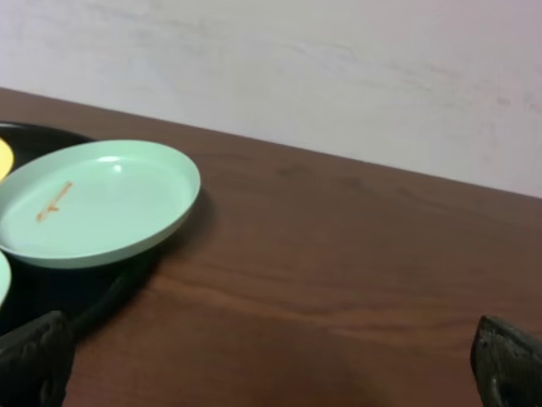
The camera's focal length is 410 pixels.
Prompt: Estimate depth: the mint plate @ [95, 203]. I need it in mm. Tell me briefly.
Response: Its depth is about 385 millimeters.

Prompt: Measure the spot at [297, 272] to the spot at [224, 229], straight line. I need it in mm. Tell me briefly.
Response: They're about 87 millimeters apart.

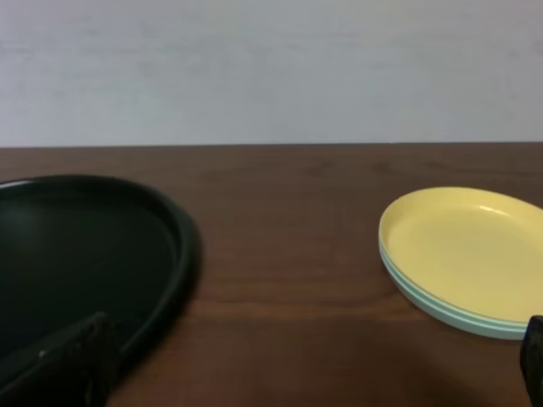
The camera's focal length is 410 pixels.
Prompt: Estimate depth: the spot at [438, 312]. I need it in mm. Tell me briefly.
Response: Its depth is about 296 millimeters.

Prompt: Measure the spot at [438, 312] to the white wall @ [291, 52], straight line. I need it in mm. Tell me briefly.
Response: They're about 393 millimeters apart.

